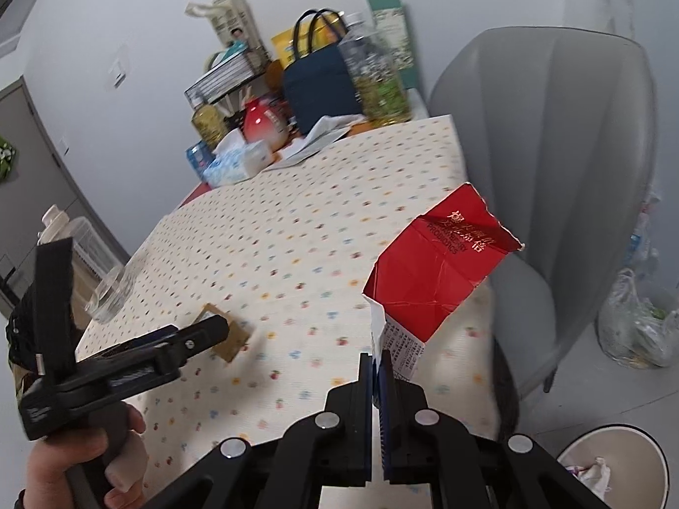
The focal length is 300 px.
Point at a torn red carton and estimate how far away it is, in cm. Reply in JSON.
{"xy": [440, 258], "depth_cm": 13.9}
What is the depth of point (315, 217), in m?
0.35
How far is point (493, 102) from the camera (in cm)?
46.5
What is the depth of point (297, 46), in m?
0.50
